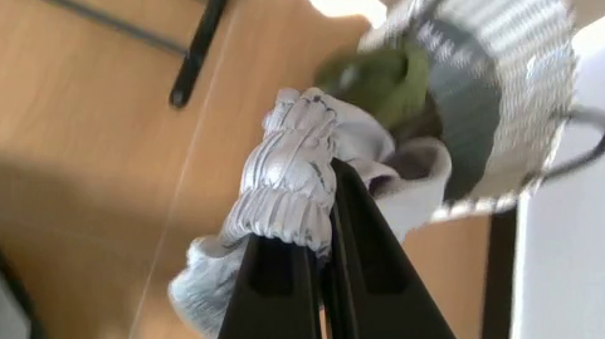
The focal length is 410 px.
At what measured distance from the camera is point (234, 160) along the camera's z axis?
89.0cm

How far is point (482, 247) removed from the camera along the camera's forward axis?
1.093 m

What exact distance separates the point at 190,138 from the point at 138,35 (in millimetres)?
254

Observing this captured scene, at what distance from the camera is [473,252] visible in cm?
108.1

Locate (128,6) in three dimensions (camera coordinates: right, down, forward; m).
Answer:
(-0.383, -0.360, 0.888)

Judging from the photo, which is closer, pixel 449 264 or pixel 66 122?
pixel 66 122

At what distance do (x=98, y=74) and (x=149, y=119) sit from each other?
5.46 inches

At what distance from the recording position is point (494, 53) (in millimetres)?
816

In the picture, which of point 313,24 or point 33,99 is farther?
point 313,24

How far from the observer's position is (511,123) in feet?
2.547

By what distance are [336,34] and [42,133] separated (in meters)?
0.716

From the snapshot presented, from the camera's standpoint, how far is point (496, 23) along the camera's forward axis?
0.776 metres

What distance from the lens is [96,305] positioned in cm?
72.4

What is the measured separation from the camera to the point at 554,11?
2.377ft

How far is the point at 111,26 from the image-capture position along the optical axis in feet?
2.834

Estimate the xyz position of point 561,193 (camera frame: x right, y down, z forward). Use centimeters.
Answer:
(63.9, 6.1, 102.2)

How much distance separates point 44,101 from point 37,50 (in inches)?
4.31

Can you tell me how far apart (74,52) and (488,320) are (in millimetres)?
1169

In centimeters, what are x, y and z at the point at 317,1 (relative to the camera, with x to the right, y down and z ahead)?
(3.8, -43.0, 105.9)

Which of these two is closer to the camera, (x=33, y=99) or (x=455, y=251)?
(x=33, y=99)

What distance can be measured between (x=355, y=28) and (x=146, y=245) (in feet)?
2.445
